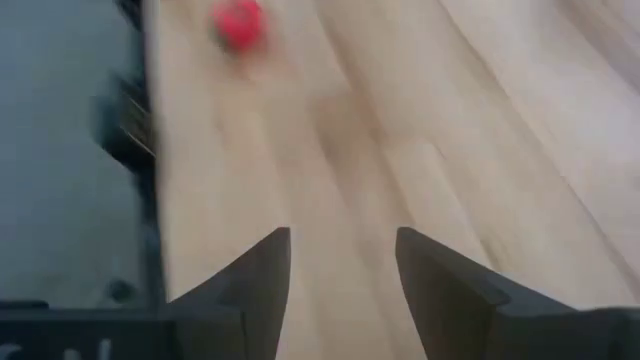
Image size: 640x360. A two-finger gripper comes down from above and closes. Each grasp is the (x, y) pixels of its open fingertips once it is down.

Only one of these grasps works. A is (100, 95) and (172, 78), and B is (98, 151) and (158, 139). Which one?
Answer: B

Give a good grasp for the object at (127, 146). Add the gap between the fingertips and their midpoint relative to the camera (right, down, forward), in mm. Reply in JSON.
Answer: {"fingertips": [[87, 142], [161, 94]], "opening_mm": 76, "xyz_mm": [-174, -58, 292]}

